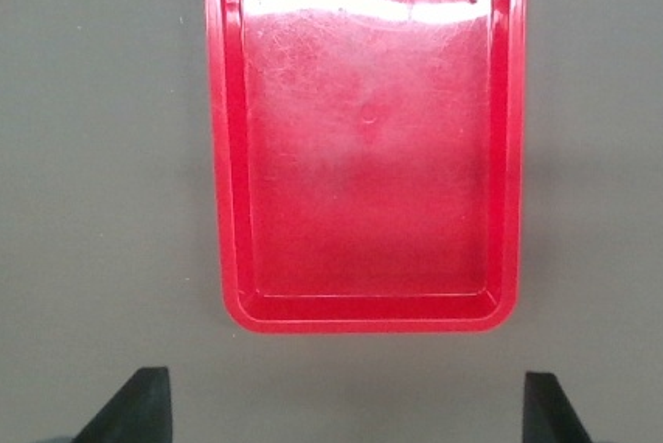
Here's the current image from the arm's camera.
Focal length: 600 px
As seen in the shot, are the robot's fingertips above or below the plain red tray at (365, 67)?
below
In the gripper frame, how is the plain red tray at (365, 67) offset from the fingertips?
left: 0.9 centimetres / up: 10.4 centimetres / forward: 38.3 centimetres
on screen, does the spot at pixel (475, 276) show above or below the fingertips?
above
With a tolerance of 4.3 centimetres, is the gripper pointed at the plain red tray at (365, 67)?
no
